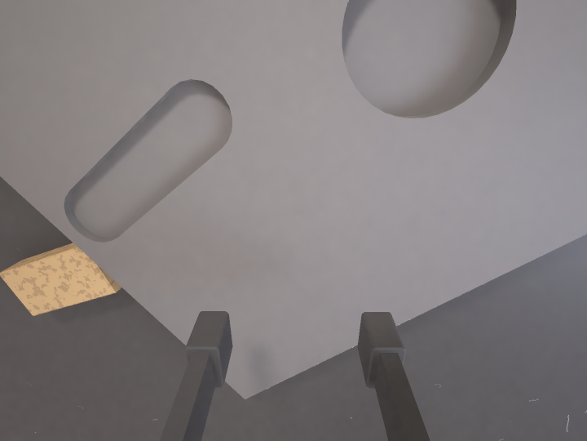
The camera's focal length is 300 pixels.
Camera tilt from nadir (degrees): 24 deg
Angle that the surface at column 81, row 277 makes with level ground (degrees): 0 deg
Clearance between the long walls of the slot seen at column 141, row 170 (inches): 1.1in
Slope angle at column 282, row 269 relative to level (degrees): 0 deg
